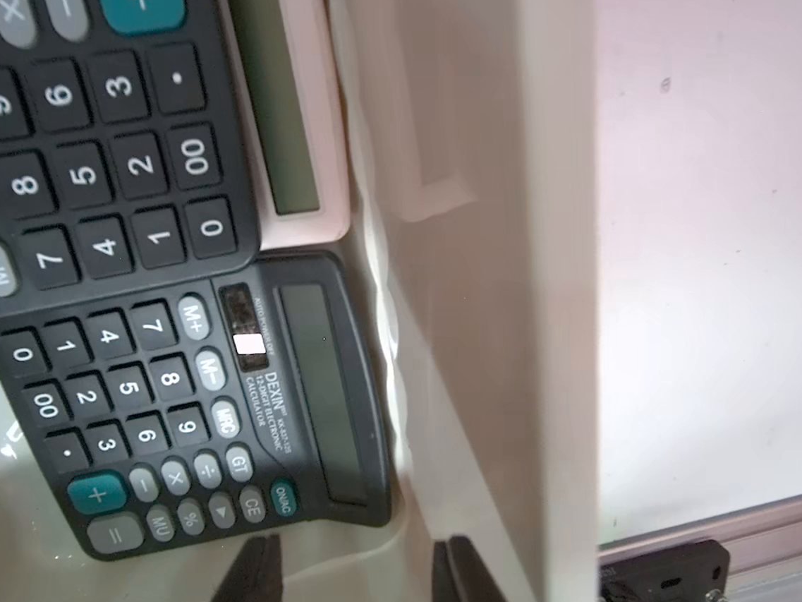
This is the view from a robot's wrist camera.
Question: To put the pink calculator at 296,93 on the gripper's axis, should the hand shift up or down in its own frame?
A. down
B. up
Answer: B. up

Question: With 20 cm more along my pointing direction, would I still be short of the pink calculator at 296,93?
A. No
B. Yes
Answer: A. No

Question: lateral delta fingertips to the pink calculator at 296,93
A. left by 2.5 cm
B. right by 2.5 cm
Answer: A. left by 2.5 cm

